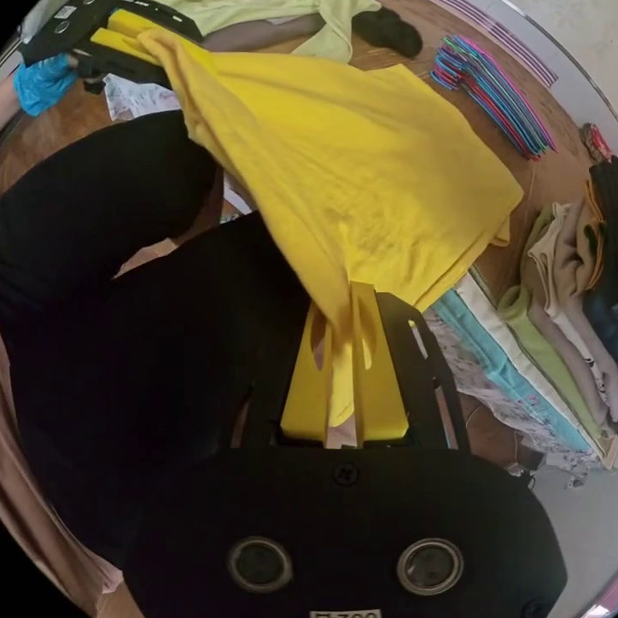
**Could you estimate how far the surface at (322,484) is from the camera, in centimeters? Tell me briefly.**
The distance between the lens and the surface at (322,484) is 4.6cm.

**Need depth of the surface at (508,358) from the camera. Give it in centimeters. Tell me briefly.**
The surface at (508,358) lies at roughly 36.5cm from the camera.

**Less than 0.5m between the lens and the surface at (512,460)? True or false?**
False.

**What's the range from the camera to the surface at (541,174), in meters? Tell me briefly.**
Along the camera's viewing axis, the surface at (541,174) is 0.434m out.

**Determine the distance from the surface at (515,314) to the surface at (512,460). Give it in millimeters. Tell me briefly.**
The segment joining the surface at (515,314) and the surface at (512,460) has a length of 1550mm.

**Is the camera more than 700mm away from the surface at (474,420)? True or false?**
True.

